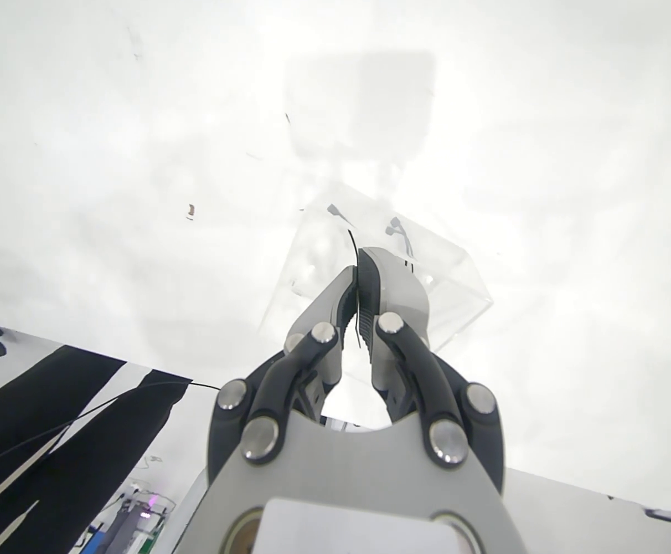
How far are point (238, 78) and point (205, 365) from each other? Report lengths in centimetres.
Estimated: 26.1 centimetres.
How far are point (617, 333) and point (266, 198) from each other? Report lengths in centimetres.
Estimated: 23.7 centimetres.
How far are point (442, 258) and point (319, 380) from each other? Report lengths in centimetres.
Estimated: 10.3 centimetres.
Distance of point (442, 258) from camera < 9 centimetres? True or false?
false
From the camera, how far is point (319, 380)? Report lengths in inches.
Looks like 3.2 inches.
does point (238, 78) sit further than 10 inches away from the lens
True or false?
false
